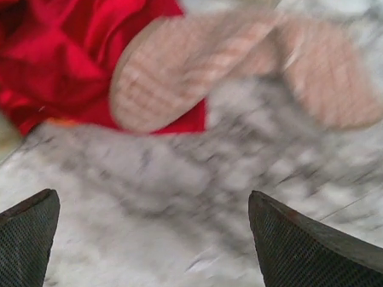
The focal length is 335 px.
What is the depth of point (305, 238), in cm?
9.2
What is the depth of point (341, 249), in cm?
8.3
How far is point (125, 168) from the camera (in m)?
0.309
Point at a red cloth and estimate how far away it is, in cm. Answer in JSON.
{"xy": [54, 28], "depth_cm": 30.8}
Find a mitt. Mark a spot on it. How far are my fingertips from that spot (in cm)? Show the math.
Where the fingertips would meet: at (141, 197), depth ≈ 15.0 cm
Mitt: at (224, 62), depth ≈ 26.8 cm
Ahead = object depth − fingertip depth = 26.8 − 15.0 = 11.8 cm
Right of the fingertips ≈ 6.2 cm
Down from the fingertips ≈ -9.4 cm
Distance = √(ahead² + right² + down²) = √(11.8² + 6.2² + (-9.4)²) = 16.3 cm
